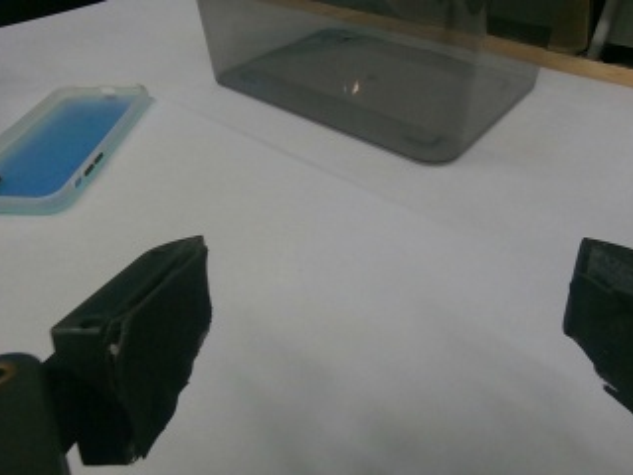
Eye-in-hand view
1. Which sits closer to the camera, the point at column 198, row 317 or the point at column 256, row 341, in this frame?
Comparing the point at column 198, row 317 with the point at column 256, row 341, the nearer to the camera is the point at column 198, row 317.
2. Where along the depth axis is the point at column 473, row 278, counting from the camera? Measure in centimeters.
The point at column 473, row 278 appears at a camera distance of 19.7 centimetres.
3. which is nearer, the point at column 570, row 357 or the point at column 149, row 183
Between the point at column 570, row 357 and the point at column 149, row 183, the one that comes first in depth is the point at column 570, row 357.
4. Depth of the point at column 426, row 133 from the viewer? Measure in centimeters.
The point at column 426, row 133 lies at roughly 24.9 centimetres from the camera.
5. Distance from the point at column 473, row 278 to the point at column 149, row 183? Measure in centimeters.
The point at column 149, row 183 and the point at column 473, row 278 are 19.5 centimetres apart.
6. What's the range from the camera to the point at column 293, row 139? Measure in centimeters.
In camera coordinates, the point at column 293, row 139 has a depth of 29.4 centimetres.
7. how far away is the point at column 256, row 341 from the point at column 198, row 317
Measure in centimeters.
From the point at column 198, row 317 to the point at column 256, row 341 it is 9.8 centimetres.
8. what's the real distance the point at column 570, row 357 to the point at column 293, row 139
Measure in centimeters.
The Euclidean distance from the point at column 570, row 357 to the point at column 293, row 139 measures 20.8 centimetres.
